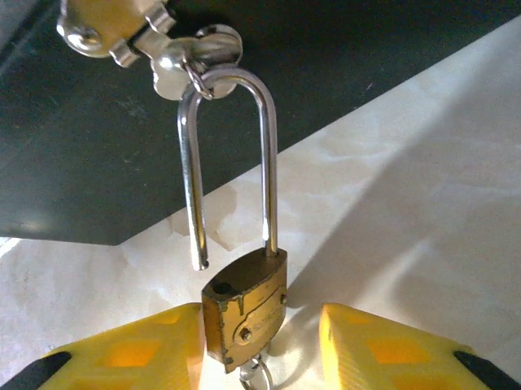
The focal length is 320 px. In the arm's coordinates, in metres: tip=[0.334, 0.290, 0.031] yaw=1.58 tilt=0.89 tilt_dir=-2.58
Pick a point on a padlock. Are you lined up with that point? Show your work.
Padlock: pixel (245, 296)
Going straight down, the gripper lands at: (262, 319)
Gap right in the image ≈ 0.003 m
Gap up in the image ≈ 0.007 m
Image right, in the arm's axes = (cos(yaw), sin(yaw)) = (cos(1.58), sin(1.58)) = (-0.009, 1.000)
Image up, in the arm's axes = (-sin(yaw), cos(yaw)) = (-1.000, -0.009)
Move = gap right × image right + gap up × image up = 0.003 × (-0.009, 1.000) + 0.007 × (-1.000, -0.009) = (-0.007, 0.003) m
Target = tip + move = (0.334, 0.290) + (-0.007, 0.003) = (0.327, 0.293) m
Length of the move = √((-0.007)² + 0.003²) = 0.008 m
Lined up (within 0.02 m)? 0.008 < 0.02, so yes
